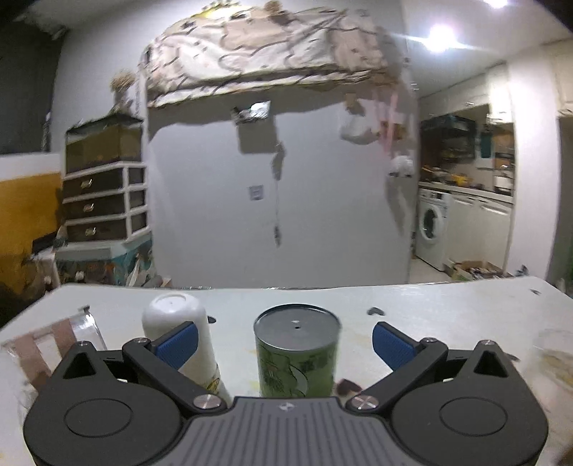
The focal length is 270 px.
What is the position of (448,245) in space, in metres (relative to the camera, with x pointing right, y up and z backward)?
(1.579, 0.154, -2.248)

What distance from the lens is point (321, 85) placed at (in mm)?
854

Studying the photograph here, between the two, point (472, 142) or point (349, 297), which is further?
point (472, 142)

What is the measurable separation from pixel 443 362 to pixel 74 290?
0.636m

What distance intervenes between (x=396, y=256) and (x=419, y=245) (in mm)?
2042

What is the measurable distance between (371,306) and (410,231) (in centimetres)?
78.0

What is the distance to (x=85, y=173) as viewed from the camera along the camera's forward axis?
749 millimetres

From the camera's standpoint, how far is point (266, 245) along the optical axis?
107.3 centimetres

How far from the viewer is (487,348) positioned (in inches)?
2.96

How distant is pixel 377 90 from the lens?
84.7 cm

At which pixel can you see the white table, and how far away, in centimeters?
[447, 315], 35.9 centimeters

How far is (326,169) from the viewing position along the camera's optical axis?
0.976m

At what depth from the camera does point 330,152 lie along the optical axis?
3.130 ft

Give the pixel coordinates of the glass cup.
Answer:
(53, 344)

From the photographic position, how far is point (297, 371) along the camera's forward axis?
19.3cm

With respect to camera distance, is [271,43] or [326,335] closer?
[326,335]

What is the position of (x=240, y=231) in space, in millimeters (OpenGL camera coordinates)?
(-180, 119, -1058)

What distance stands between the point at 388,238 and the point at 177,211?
2.899 feet

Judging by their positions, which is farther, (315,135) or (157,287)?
(157,287)
